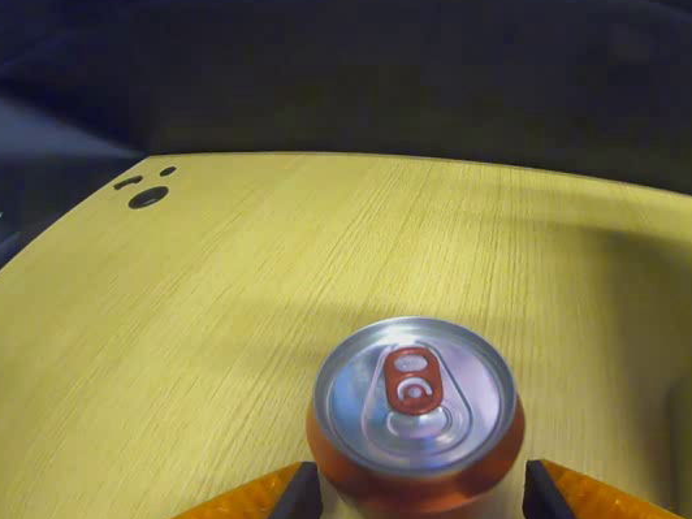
How far is pixel x=337, y=198 from me, looking through this camera? (Unit: millimetres)

I'd say 399 mm.

Which is farther away in this picture, the pop can at x=416, y=427 or pixel x=141, y=432?

I'd go with pixel x=141, y=432.

Find the distance between pixel x=423, y=217 and the camera. (Unit: millimetres)

Somewhere near 357 mm.

Find the distance between pixel x=376, y=481 and the camera. (Unit: millimetres)

It's about 87 mm away.

Could you check if pixel x=340, y=161 is closer to the camera than 800 mm?

Yes

